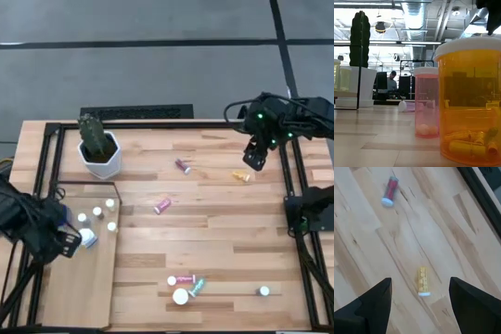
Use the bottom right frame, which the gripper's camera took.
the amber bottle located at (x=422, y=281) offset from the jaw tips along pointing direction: 0.227 metres
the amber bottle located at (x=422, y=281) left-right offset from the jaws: 0.026 metres to the right
